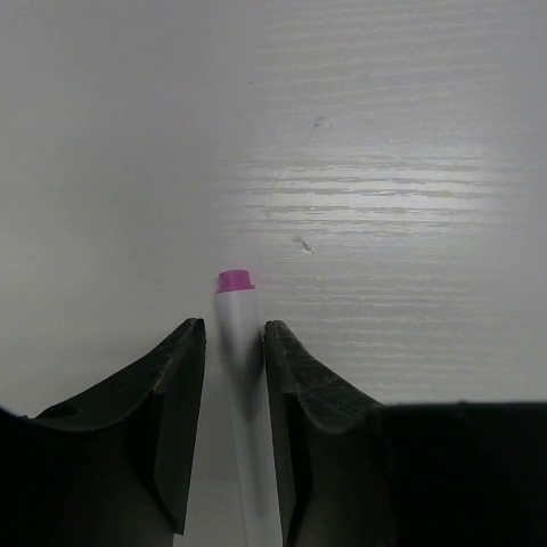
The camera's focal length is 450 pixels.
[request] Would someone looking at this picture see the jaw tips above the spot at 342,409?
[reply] yes
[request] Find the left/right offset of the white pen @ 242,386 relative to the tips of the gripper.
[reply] 3 millimeters right
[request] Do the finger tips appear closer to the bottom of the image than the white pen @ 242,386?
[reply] no
